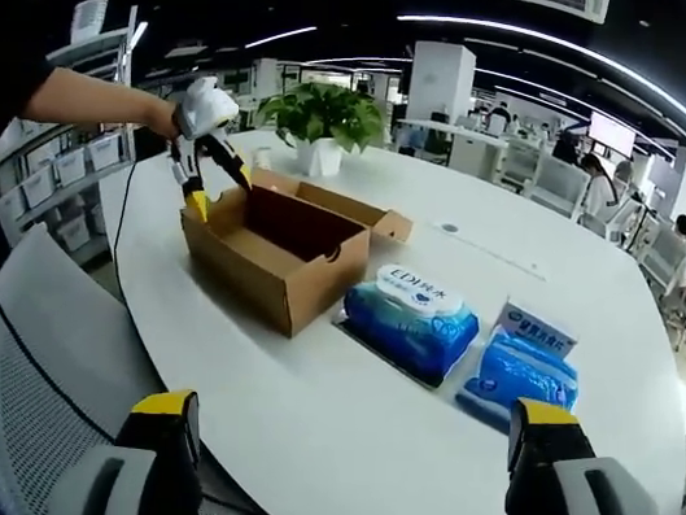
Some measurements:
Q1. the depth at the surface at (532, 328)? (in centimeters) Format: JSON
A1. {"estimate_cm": 27.7}

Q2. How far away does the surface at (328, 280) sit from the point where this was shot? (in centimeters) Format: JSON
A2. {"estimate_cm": 33.1}

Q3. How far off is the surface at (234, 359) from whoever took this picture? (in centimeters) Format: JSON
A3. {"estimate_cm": 28.1}

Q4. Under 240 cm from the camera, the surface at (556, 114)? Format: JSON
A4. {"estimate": false}

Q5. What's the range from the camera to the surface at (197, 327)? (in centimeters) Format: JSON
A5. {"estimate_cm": 31.5}

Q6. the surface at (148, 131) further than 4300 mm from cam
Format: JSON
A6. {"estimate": false}

